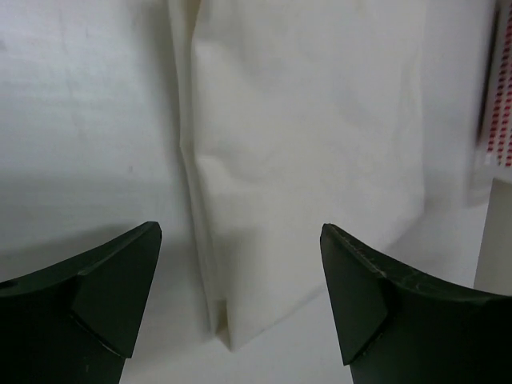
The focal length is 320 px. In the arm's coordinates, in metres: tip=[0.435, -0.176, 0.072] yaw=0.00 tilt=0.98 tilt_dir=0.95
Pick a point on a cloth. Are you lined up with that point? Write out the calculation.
Cloth: at (301, 90)
Going straight down, the gripper lands at: (183, 213)
Offset right in the picture ≈ 0.096 m
Offset up in the picture ≈ 0.081 m
Picture right, in the arm's axes = (cos(yaw), sin(yaw)) = (cos(0.00), sin(0.00)) = (1.000, 0.000)
Picture up, in the arm's axes = (-sin(yaw), cos(yaw)) = (0.000, 1.000)
Move = offset right × picture right + offset up × picture up = 0.096 × (1.000, 0.000) + 0.081 × (0.000, 1.000) = (0.096, 0.081) m
Goal = tip + move = (0.435, -0.176) + (0.096, 0.081) = (0.531, -0.095) m
Distance to move = √(0.096² + 0.081²) = 0.126 m
Lined up (within 0.02 m)? 0.126 ≥ 0.02, so no
